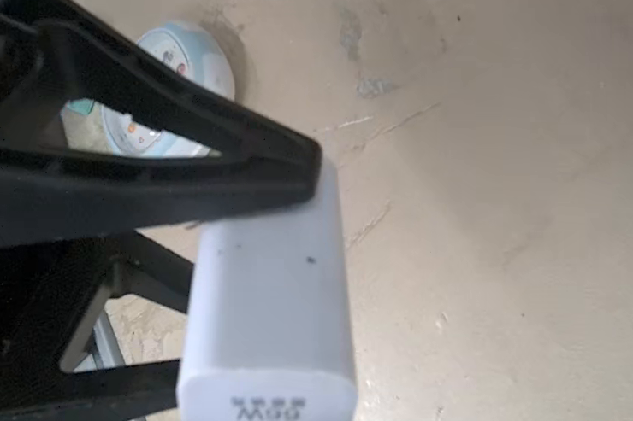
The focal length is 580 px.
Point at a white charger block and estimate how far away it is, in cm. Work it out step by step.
Position in the image: (269, 379)
Endpoints: (185, 346), (351, 330)
Apparent span = √((351 − 185)² + (346 − 330)²) = 167 px
Physical span ≈ 2.7 cm
Distance from the camera = focal length × physical span ÷ apparent span = 580 × 2.7 ÷ 167 = 9.4 cm
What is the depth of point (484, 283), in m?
0.291
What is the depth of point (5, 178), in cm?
9.7
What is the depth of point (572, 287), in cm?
26.9
